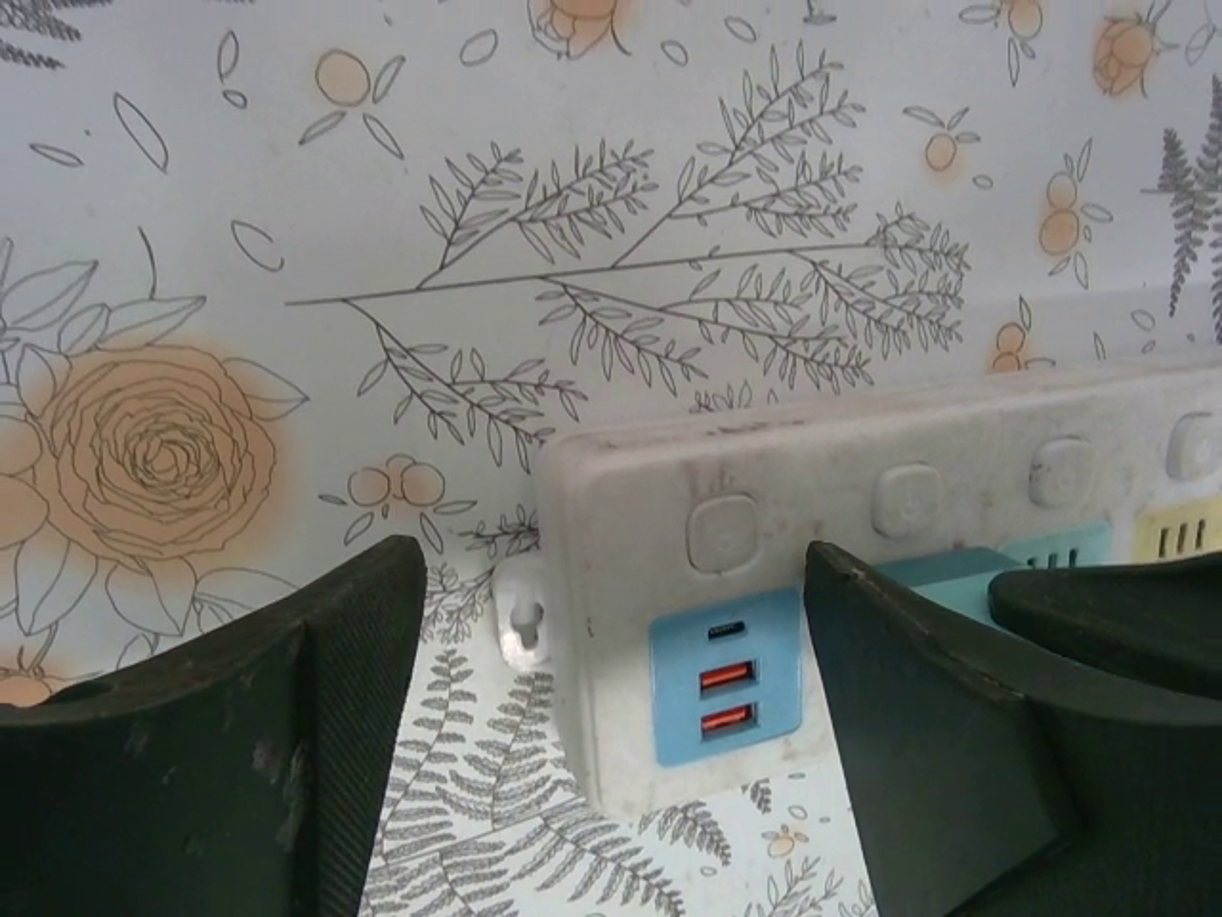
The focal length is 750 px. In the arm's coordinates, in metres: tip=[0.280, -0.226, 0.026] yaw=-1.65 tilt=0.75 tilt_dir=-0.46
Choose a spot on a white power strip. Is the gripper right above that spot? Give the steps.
White power strip: pixel (690, 514)
Where the gripper would land: (610, 554)
Offset right in the picture ≈ 0.013 m
Offset up in the picture ≈ 0.010 m
Picture right, in the arm's axes = (cos(yaw), sin(yaw)) = (cos(-1.65), sin(-1.65)) = (-0.079, -0.997)
Picture up, in the arm's axes = (-sin(yaw), cos(yaw)) = (0.997, -0.079)
Move = offset right * picture right + offset up * picture up = 0.013 * (-0.079, -0.997) + 0.010 * (0.997, -0.079) = (0.009, -0.014) m
Target = tip + move = (0.280, -0.226) + (0.009, -0.014) = (0.289, -0.240) m
Distance to move = sqrt(0.009^2 + (-0.014)^2) = 0.017 m
Lined up (within 0.02 m)? 0.017 < 0.02, so yes
